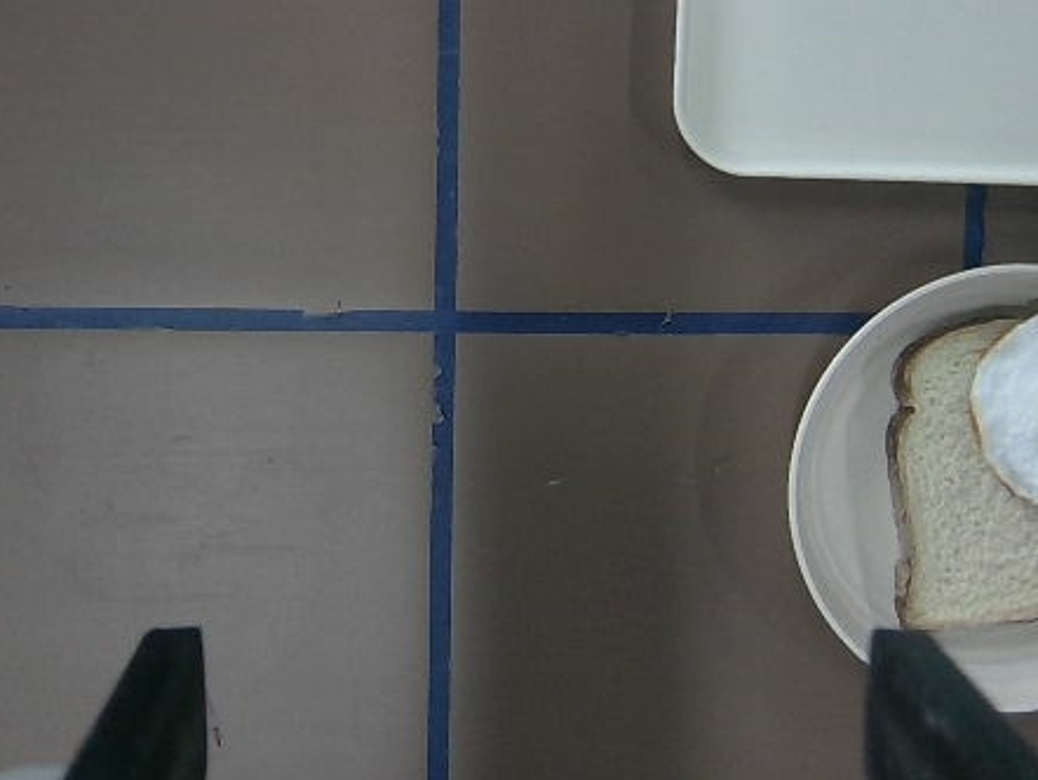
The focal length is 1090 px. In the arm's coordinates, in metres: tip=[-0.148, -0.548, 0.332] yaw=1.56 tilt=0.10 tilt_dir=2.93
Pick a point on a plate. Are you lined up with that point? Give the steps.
Plate: pixel (1034, 666)
Where the gripper would land: (462, 383)
Error right in the picture: about 0.254 m
Error up in the picture: about -0.131 m
Picture right, in the arm's axes = (cos(yaw), sin(yaw)) = (cos(1.56), sin(1.56)) = (0.011, 1.000)
Picture up, in the arm's axes = (-sin(yaw), cos(yaw)) = (-1.000, 0.011)
Move = error right * picture right + error up * picture up = 0.254 * (0.011, 1.000) + (-0.131) * (-1.000, 0.011) = (0.134, 0.253) m
Target = tip + move = (-0.148, -0.548) + (0.134, 0.253) = (-0.014, -0.295) m
Distance to move = sqrt(0.134^2 + 0.253^2) = 0.286 m
Lined up (within 0.02 m)? 0.286 >= 0.02, so no
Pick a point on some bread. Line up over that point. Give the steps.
Bread: pixel (987, 560)
Where the gripper would land: (462, 383)
Error right in the picture: about 0.230 m
Error up in the picture: about -0.081 m
Picture right, in the arm's axes = (cos(yaw), sin(yaw)) = (cos(1.56), sin(1.56)) = (0.011, 1.000)
Picture up, in the arm's axes = (-sin(yaw), cos(yaw)) = (-1.000, 0.011)
Move = error right * picture right + error up * picture up = 0.230 * (0.011, 1.000) + (-0.081) * (-1.000, 0.011) = (0.084, 0.229) m
Target = tip + move = (-0.148, -0.548) + (0.084, 0.229) = (-0.064, -0.319) m
Distance to move = sqrt(0.084^2 + 0.229^2) = 0.244 m
Already lined up (within 0.02 m)? 0.244 >= 0.02, so no
